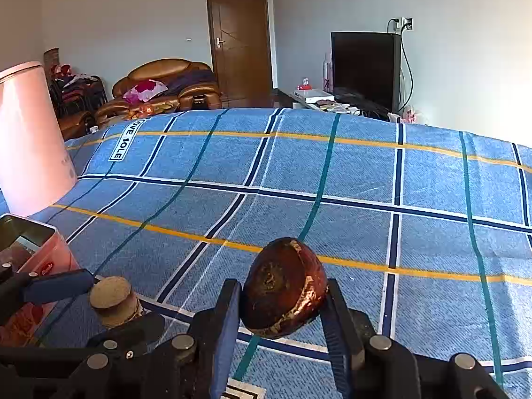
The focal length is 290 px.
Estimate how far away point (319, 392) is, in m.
0.133
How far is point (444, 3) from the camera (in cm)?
92.3
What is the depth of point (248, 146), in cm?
33.6
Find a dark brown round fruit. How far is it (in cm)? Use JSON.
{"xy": [284, 288], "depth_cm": 10.4}
